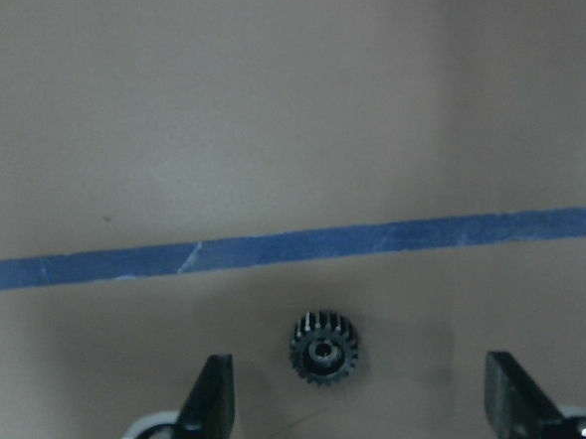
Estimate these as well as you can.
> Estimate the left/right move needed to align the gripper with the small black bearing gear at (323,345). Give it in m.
0.011 m to the left, more or less.
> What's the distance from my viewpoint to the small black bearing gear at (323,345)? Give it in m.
The camera is 0.149 m from the small black bearing gear at (323,345).
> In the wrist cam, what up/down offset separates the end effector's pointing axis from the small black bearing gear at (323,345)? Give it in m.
That's 0.012 m up, gripper frame.
